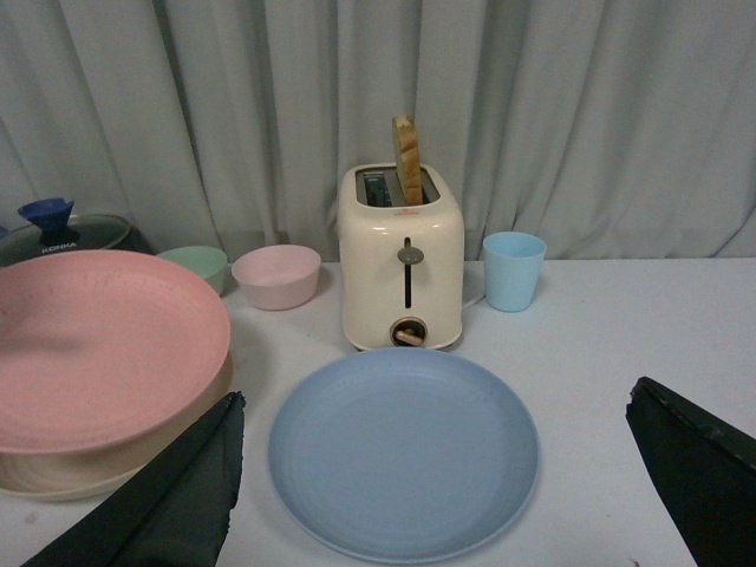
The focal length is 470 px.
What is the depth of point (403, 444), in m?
0.41
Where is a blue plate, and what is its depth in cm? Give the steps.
Location: (403, 449)
Endpoints: (268, 455), (538, 455)
Span in the image = 538 − 268 = 270 px
Real span ≈ 21.9 cm
Depth = focal length × real span / span in the image = 470 × 21.9 / 270 = 38.1 cm
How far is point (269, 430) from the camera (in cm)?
40.2
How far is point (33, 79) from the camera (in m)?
0.58
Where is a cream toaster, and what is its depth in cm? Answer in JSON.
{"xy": [399, 251], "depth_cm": 44.7}
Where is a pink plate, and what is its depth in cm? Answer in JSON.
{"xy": [116, 336], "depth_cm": 45.1}
